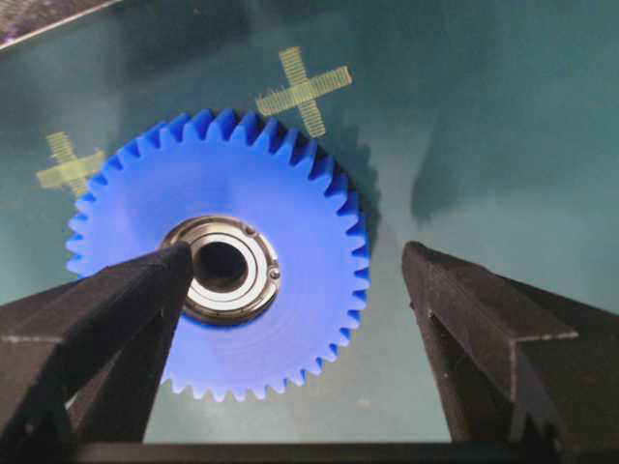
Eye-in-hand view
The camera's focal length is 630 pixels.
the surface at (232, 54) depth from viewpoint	16.9cm
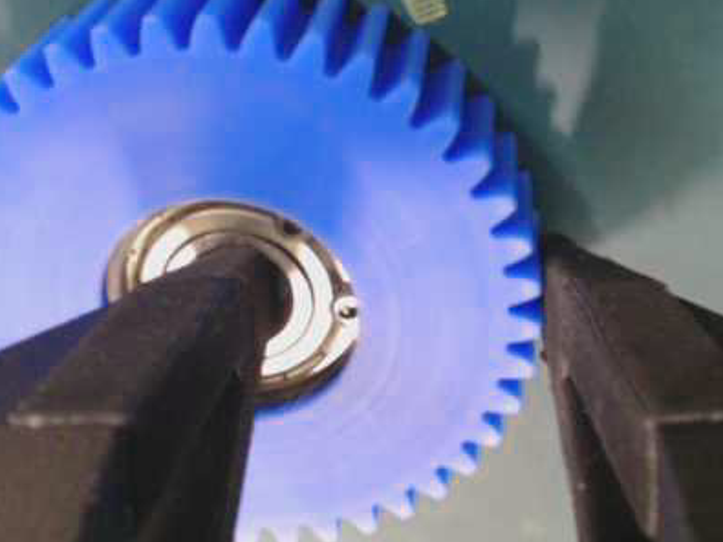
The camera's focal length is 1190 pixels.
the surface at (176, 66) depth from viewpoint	14.2cm
